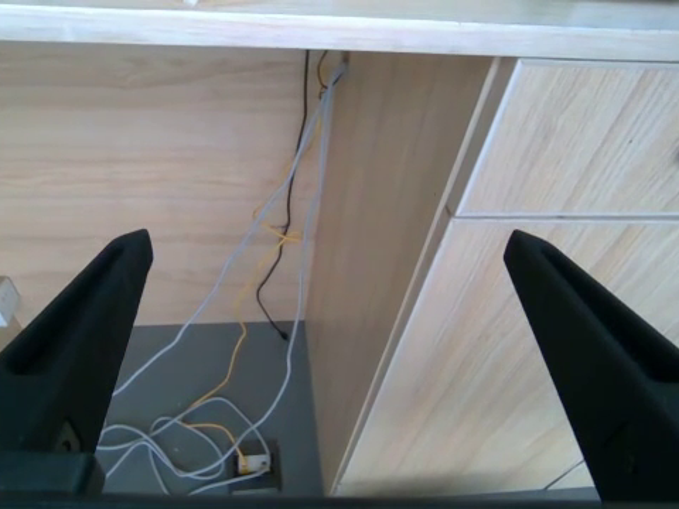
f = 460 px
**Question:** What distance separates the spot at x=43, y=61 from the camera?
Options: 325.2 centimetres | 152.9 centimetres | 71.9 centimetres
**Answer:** 71.9 centimetres

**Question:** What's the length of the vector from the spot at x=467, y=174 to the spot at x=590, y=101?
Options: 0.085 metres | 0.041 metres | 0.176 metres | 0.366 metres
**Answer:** 0.085 metres

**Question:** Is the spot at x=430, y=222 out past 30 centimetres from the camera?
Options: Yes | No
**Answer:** Yes

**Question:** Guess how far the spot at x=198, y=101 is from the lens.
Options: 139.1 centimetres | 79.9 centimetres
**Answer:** 79.9 centimetres

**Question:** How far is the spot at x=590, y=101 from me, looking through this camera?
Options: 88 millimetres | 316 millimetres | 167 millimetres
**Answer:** 316 millimetres

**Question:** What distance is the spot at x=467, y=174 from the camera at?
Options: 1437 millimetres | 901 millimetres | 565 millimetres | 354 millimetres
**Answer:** 354 millimetres

